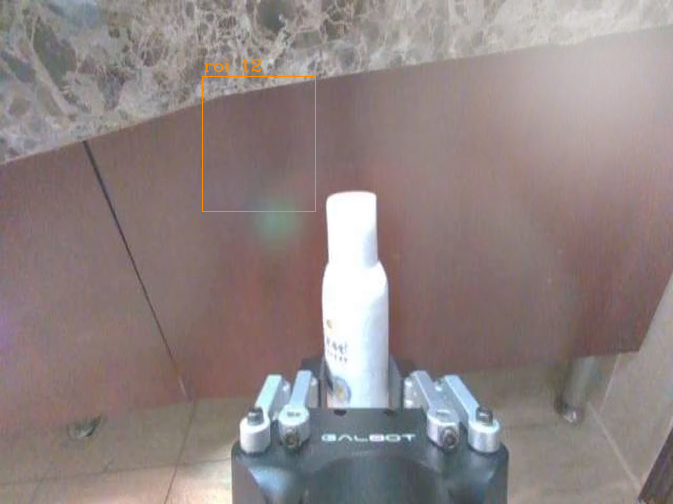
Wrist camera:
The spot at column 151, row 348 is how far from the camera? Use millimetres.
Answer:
The camera is 549 millimeters from the spot at column 151, row 348.
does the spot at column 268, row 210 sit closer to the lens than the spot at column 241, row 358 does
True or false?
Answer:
true
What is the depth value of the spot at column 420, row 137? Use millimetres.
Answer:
417 millimeters from the camera.
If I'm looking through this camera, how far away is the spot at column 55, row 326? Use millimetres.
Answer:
It's about 527 millimeters away.
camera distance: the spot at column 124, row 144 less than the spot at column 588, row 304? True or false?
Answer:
true
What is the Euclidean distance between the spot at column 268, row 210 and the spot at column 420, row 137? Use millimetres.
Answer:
Somewhere around 207 millimeters.
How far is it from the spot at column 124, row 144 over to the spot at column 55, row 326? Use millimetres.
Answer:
Roughly 279 millimeters in a straight line.
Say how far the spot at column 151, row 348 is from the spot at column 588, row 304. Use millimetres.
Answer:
Approximately 693 millimeters.
